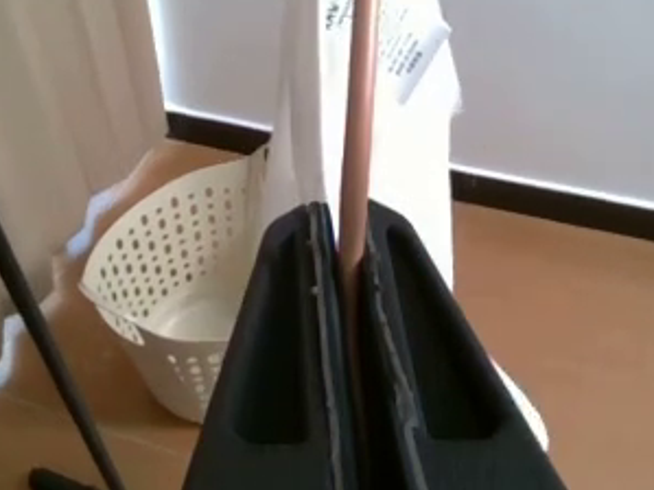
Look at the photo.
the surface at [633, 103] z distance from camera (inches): 49.7
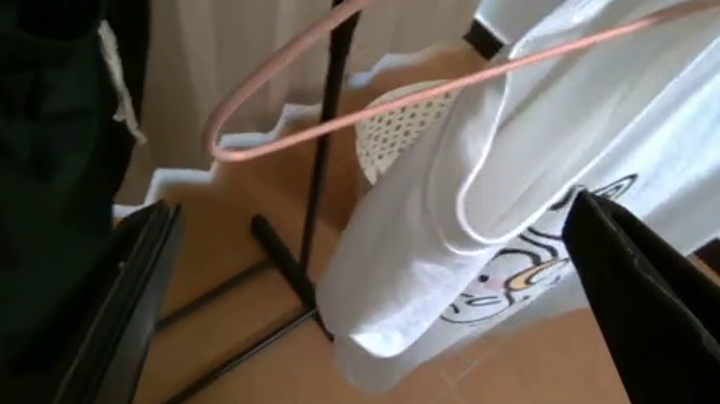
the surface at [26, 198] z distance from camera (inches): 12.4
